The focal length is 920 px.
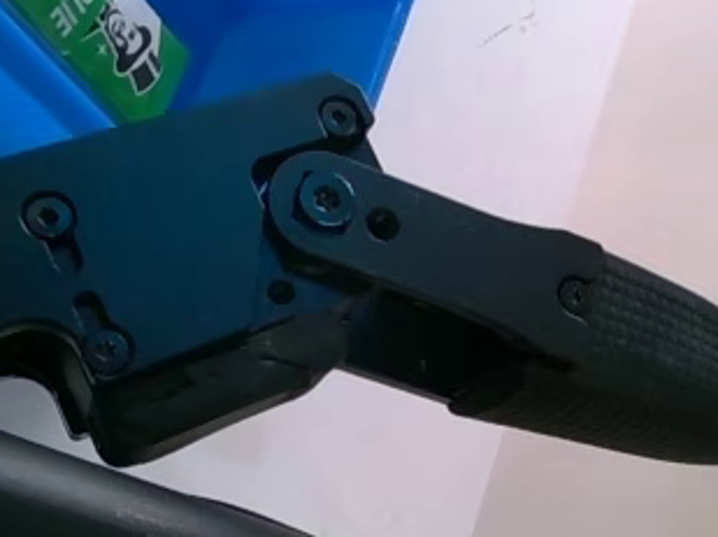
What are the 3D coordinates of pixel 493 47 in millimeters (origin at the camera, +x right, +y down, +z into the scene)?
(87, -140, 596)

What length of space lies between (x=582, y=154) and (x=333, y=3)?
1.547ft

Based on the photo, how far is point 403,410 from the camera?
1.703 feet

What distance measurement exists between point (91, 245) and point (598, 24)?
0.767m

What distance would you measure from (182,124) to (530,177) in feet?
1.940

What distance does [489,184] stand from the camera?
598 millimetres

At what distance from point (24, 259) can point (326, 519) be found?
379 mm

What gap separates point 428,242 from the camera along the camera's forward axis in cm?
9.6

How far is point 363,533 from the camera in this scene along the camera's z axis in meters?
0.474

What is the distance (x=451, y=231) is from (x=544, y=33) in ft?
2.014

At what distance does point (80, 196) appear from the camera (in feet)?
0.286

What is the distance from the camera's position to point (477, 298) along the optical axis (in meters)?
0.096

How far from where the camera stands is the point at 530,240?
0.100m

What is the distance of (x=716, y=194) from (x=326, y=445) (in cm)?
80.0

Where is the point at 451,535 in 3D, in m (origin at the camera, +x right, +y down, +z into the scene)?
(0.061, 0.176, 0.586)

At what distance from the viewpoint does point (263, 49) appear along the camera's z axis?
1.111ft

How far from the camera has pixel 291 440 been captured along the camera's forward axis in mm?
415

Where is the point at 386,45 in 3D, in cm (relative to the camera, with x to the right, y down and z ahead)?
(1.0, -7.6, 32.4)
